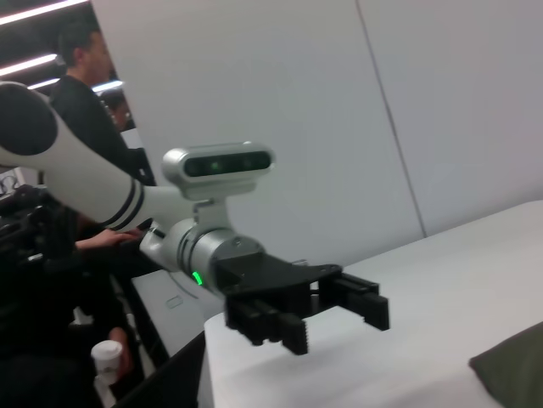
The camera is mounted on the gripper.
Q1. quick q: the spot at pixel 246,77 under 20 inches from the cam?
A1. nope

Q2. Estimate depth: the spot at pixel 334,76. A rough figure will do.
A2. The spot at pixel 334,76 lies at roughly 34 inches from the camera.

Q3. Depth reading at the spot at pixel 176,293? A rough figure will do.
A3. From the lens, the spot at pixel 176,293 is about 74 inches away.

Q4. Which lies at a shorter distance from the camera: the spot at pixel 321,325 or the spot at pixel 476,65?
A4. Between the spot at pixel 321,325 and the spot at pixel 476,65, the lens is nearest to the spot at pixel 321,325.

Q5. whats closer to the camera the spot at pixel 254,213 or the spot at pixel 191,328
A5. When the spot at pixel 254,213 and the spot at pixel 191,328 are compared by distance to the camera, the closer is the spot at pixel 254,213.

